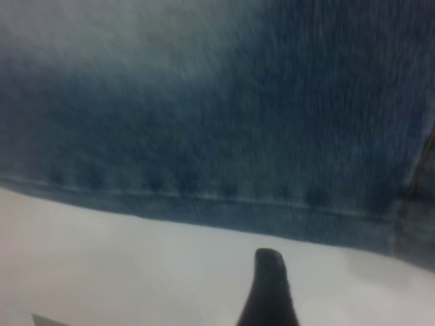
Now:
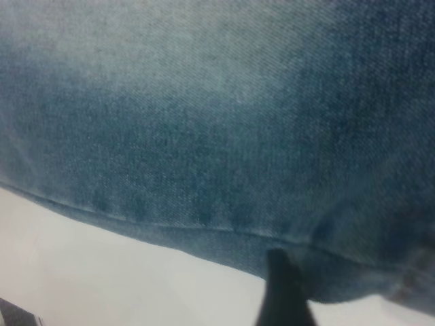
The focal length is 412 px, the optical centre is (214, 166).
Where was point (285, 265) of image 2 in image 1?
on the gripper
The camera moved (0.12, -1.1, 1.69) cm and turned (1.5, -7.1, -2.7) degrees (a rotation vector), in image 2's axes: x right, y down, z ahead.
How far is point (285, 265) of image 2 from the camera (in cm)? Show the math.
Same point in image 1: it moves with the camera, so can't triangulate
Depth ≈ 11.0 cm
